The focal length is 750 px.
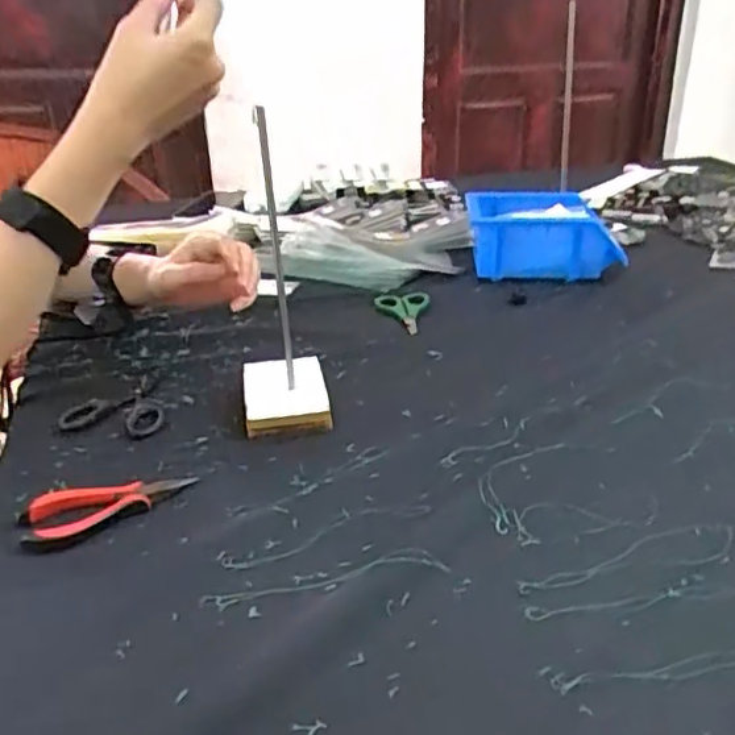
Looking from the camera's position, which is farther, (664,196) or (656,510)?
(664,196)

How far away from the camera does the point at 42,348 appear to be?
0.75m

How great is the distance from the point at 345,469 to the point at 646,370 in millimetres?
311

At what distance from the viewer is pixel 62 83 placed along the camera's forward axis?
1.97 m

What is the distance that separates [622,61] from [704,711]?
2386 mm

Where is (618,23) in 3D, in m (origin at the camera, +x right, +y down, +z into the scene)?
(0.758, -1.040, 2.262)

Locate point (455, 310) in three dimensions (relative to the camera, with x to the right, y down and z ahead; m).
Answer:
(0.096, -0.063, 0.823)

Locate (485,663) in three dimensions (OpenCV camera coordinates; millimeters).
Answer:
(64, 161, 407)

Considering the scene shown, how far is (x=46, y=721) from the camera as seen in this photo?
0.38 meters

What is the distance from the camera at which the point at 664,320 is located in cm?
80.0

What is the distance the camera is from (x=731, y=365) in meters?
0.71

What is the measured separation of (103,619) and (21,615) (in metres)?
0.05

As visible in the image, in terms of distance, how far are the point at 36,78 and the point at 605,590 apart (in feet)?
7.11

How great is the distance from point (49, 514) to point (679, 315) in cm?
65.1

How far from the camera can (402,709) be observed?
15.19 inches

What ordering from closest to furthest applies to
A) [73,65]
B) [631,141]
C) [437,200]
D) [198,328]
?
[198,328], [437,200], [73,65], [631,141]

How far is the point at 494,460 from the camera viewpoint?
0.57 metres

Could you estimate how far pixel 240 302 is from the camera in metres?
0.63

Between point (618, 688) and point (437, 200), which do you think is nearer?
point (618, 688)

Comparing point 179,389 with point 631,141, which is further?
point 631,141

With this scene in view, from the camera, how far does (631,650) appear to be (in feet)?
1.36

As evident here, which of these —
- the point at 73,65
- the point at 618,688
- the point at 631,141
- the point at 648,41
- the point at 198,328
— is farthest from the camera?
the point at 631,141

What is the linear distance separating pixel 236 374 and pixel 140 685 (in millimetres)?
338
